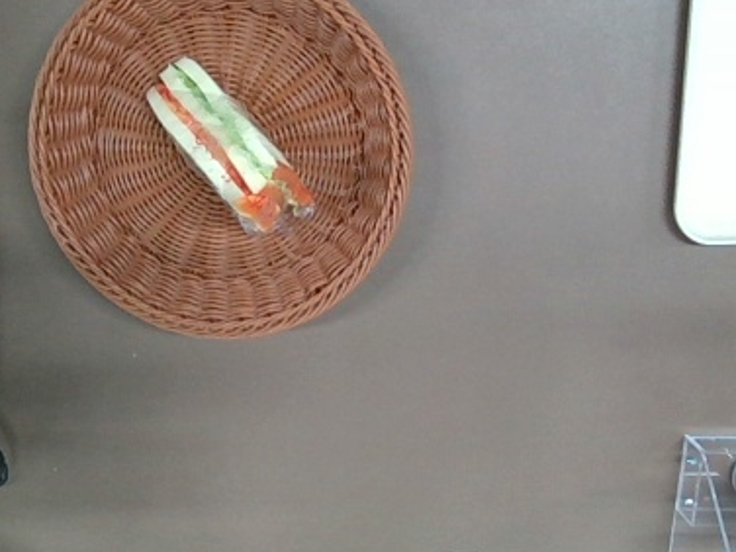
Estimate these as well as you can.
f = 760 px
At what distance from the camera does point (660, 320) appear (cm)? Answer in JSON. Answer: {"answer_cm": 67.7}
How far is point (623, 431) from where the picture was taken (cm)? Answer in JSON. Answer: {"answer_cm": 70.0}
Find the depth of point (400, 149). Use cm. Answer in JSON. Answer: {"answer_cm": 58.2}
Depth estimate for point (621, 235), please. Use cm. Answer in JSON. Answer: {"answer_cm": 65.9}
At what distance from the camera does point (639, 382) appear (cm)? Answer in JSON. Answer: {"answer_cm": 69.0}
Can you tell if point (623, 75) is more than 50 cm away from the camera? Answer in JSON. Answer: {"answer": true}
At what distance from the camera does point (263, 253) appear (cm)? Answer in JSON. Answer: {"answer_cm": 63.5}
